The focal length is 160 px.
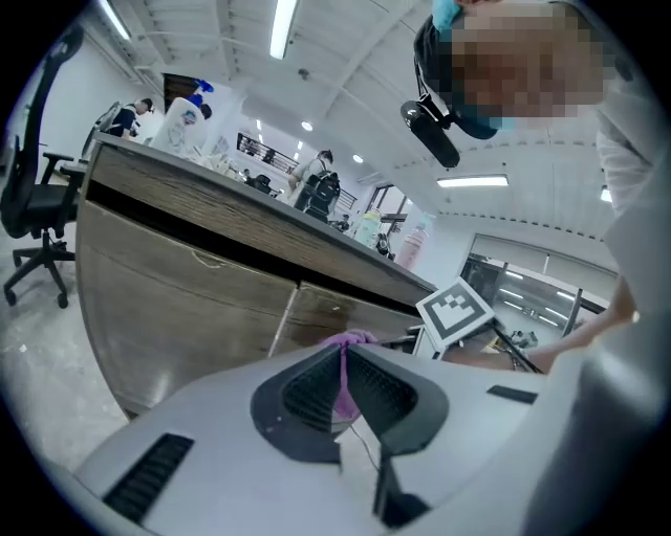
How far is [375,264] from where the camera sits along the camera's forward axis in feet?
0.867

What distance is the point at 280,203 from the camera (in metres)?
0.177

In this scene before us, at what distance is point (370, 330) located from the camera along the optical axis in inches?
12.46

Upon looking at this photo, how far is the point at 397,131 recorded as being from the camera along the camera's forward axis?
199.0cm

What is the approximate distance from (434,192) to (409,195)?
0.604m

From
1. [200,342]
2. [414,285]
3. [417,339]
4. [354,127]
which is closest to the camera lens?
[417,339]

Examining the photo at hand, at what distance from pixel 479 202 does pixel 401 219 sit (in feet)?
9.413

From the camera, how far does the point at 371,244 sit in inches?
26.32

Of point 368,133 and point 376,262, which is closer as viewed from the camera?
point 376,262

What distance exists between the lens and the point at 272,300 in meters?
0.219

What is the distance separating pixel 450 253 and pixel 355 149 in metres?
3.278

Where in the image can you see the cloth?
(351, 340)

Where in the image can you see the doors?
(177, 293)

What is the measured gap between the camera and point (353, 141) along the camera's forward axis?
102.61 inches

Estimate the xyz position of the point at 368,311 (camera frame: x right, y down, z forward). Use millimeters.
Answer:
(59, 86, 298)

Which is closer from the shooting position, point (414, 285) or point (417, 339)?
point (417, 339)

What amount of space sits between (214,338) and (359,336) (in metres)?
0.226

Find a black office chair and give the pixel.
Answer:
(37, 199)

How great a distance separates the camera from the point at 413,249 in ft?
1.401

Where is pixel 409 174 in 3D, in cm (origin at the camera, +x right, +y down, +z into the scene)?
(153.5, -202.4, 295.9)
